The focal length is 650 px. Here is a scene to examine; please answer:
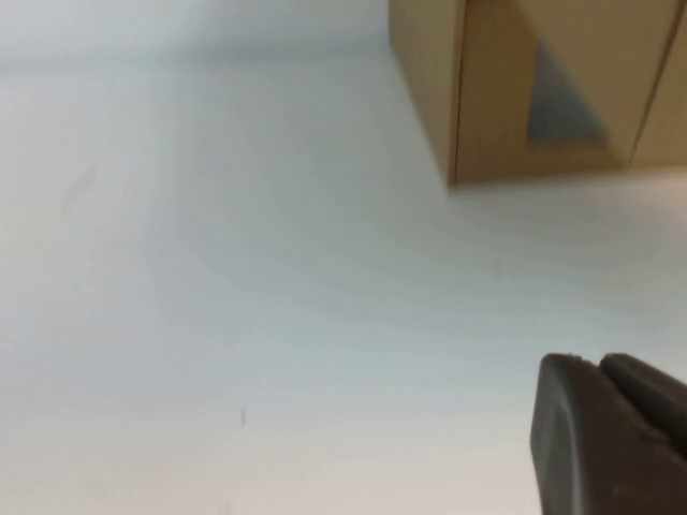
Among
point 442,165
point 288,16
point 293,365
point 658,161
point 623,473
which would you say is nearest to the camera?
point 623,473

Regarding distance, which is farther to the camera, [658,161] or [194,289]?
[194,289]

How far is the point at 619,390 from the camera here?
0.099m

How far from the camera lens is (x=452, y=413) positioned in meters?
0.284

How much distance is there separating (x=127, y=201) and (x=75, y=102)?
0.205 meters

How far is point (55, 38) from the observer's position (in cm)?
63.2

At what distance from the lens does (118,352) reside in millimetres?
327

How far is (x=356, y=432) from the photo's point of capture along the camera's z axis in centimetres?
27.8

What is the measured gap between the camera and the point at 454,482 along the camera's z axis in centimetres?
25.6

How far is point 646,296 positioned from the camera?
34.2 centimetres

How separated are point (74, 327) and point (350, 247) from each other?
0.160 metres

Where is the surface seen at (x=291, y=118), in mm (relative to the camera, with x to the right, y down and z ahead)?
(-38, -125, 549)

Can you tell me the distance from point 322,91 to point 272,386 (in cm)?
36.2

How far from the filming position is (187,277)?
1.227ft

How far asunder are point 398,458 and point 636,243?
0.210 metres

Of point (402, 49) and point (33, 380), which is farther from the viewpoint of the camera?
point (402, 49)

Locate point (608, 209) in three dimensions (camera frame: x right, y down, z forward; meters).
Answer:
(0.171, -0.035, 0.412)

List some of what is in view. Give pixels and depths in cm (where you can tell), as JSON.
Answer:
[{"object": "shoe box", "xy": [490, 98], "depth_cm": 40.4}, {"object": "window", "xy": [558, 106]}]
